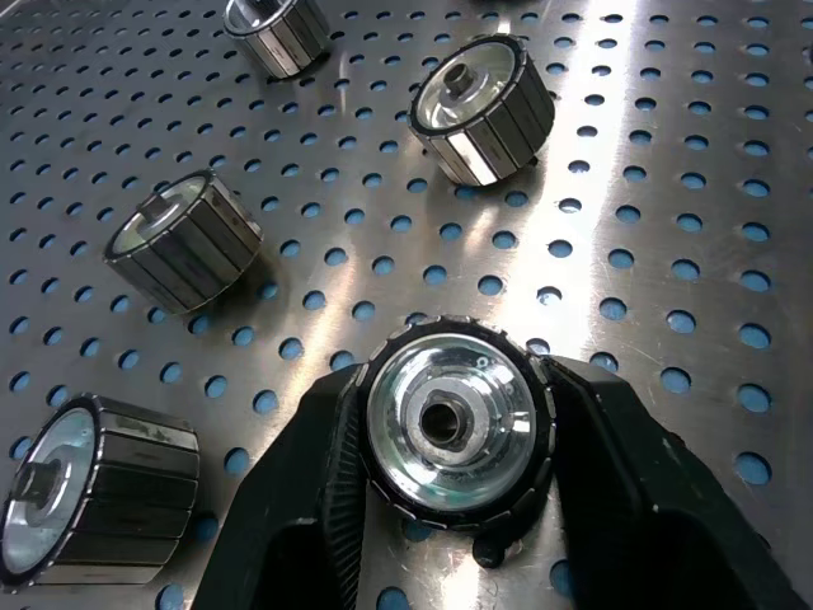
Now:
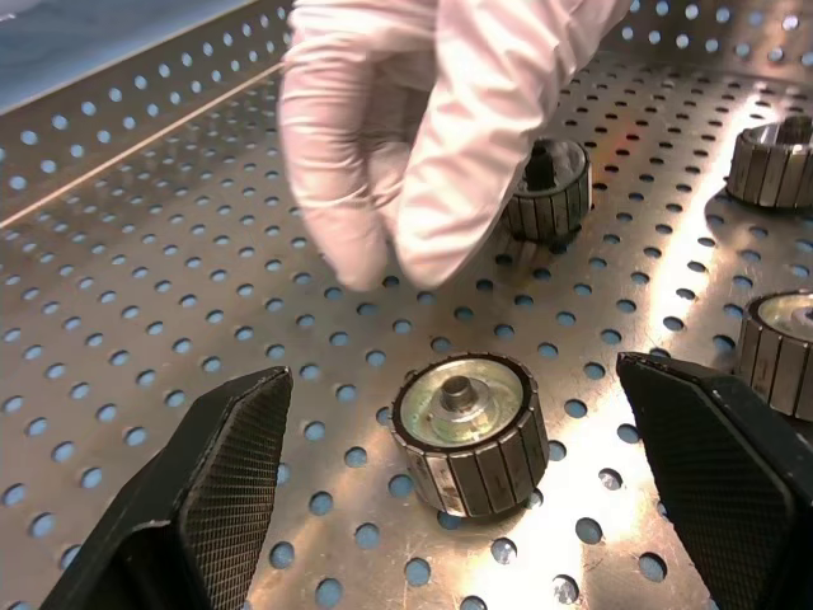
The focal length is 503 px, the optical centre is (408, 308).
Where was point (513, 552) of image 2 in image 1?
[303, 346]
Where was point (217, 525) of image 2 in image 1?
on the gripper
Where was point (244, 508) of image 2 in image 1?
on the gripper
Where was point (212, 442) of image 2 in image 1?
on the gripper
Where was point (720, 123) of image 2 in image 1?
out of view
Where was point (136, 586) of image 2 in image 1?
on the gripper
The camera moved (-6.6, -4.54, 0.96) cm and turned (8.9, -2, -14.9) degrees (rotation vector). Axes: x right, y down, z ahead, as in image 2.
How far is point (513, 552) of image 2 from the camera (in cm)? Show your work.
Same point in image 1: (303, 346)
Lens distortion: small
Without the rotation = (303, 346) rotated by (-8.9, 2, 14.9) degrees = (303, 398)
Parallax in x = 303 - 513 = -210 px
Pixels from centre = 303 - 408 = -105 px
Depth = (focal length * move right - pixels from centre * move ahead) / parallax = (503 * (-6.6) - (-105) * 0.96) / (-210) = (-3319.8 - (-100.8)) / (-210) = -3219 / (-210) = 15.3 cm
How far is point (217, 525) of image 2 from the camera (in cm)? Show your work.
Same point in image 1: it moves with the camera, so can't triangulate
Estimated depth ≈ 6.7 cm
